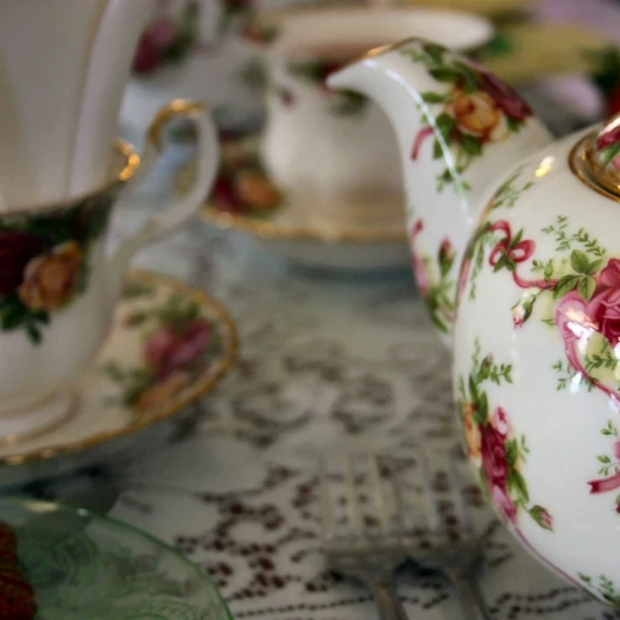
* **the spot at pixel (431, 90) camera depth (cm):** 41
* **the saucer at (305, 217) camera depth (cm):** 58
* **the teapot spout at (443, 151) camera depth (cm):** 41
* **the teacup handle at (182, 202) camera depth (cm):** 48
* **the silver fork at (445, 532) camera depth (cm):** 42
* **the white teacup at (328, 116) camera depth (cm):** 58
